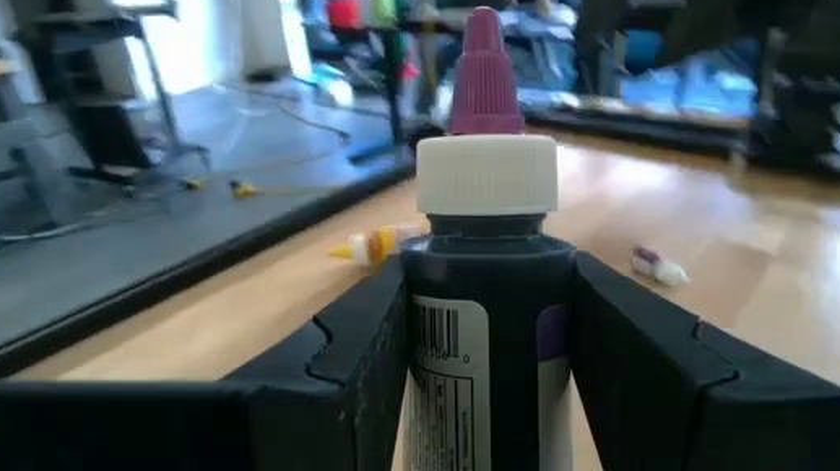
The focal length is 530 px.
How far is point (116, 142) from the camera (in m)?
3.294
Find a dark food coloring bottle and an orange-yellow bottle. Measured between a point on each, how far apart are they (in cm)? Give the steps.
Dark food coloring bottle: at (488, 268), depth ≈ 9.0 cm
Orange-yellow bottle: at (372, 246), depth ≈ 46.9 cm
Offset across the image ≈ 7.0 cm
Depth offset = 46.9 − 9.0 = 37.9 cm
Total distance = √(offset across the image² + depth offset²) = √(7.0² + 37.9²) = 38.5 cm
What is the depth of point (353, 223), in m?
0.572
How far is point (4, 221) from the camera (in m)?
2.904
